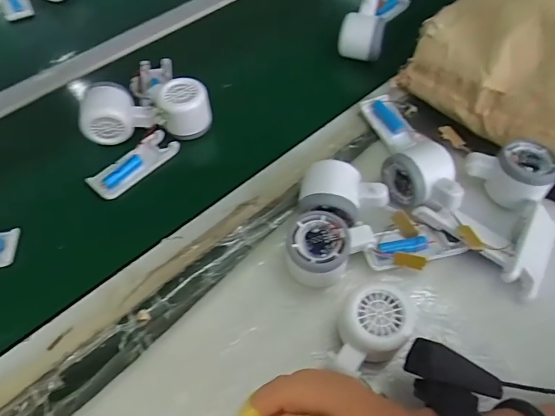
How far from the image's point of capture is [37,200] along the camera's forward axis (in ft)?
1.821

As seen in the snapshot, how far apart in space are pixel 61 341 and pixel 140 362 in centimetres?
7.9

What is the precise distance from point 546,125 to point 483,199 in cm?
10.4

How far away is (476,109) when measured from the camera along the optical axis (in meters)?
0.498

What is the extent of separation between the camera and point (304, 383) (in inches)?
11.16

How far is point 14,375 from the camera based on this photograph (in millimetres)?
374

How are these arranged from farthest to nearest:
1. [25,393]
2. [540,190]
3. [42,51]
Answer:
[42,51] > [540,190] > [25,393]

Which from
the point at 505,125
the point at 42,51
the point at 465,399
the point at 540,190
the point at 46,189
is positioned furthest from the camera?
the point at 42,51

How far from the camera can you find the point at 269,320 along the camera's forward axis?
0.397 metres

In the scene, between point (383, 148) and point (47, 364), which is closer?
point (47, 364)

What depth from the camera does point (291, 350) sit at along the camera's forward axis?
0.383 m

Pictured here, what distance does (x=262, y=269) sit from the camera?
417 mm

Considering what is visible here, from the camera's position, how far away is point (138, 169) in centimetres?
50.2

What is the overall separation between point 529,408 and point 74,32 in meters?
0.783

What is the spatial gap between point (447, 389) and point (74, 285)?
18.32 inches

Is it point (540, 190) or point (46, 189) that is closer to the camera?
point (540, 190)

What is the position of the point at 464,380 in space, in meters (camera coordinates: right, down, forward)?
(0.138, 0.127, 0.315)

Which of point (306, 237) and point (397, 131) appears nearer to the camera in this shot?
point (306, 237)

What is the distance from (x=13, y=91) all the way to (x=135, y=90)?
18.4cm

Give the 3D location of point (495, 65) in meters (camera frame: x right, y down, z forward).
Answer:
(0.249, -0.164, 0.490)

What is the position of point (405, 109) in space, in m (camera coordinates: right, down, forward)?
(0.162, -0.124, 0.543)

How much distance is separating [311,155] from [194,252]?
17.9 centimetres

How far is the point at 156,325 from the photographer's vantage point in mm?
398
